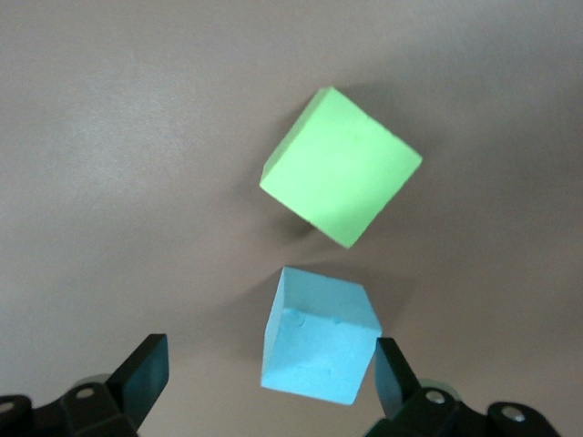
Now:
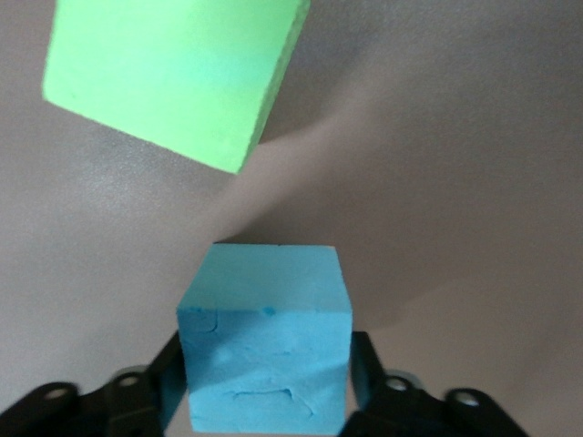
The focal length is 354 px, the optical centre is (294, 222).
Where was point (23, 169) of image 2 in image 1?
[173, 191]
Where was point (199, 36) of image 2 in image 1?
[355, 180]
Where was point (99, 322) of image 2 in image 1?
[183, 304]
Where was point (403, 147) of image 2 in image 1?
[420, 237]
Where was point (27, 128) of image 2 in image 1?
[187, 167]
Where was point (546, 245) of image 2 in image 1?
[489, 314]
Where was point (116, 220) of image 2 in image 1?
[223, 239]
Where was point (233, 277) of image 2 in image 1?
[309, 297]
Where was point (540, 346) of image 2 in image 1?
[472, 379]
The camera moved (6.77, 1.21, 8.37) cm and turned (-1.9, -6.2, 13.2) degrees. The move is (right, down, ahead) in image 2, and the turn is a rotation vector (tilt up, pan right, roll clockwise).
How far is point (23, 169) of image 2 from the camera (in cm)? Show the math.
In image 1: (173, 191)
Lens distortion: small
Corrected for the turn = (173, 191) rotated by (1.9, 6.2, -13.2) degrees = (209, 204)
Disparity in x = 209 - 23 = 186 px
Pixels from centre = 209 - 294 = -85 px
Depth = (focal length * move right - pixels from centre * move ahead) / disparity = (354 * 6.77 - (-85) * 8.37) / 186 = (2396.58 - (-711.45)) / 186 = 3108.03 / 186 = 16.7 cm
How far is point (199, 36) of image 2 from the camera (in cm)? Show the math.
In image 1: (355, 180)
Lens distortion: small
Corrected for the turn = (355, 180) rotated by (1.9, 6.2, -13.2) degrees = (382, 149)
Disparity in x = 382 - 199 = 183 px
Pixels from centre = 382 - 294 = 88 px
Depth = (focal length * move right - pixels from centre * move ahead) / disparity = (354 * 6.77 - 88 * 8.37) / 183 = (2396.58 - 736.56) / 183 = 1660.02 / 183 = 9.1 cm
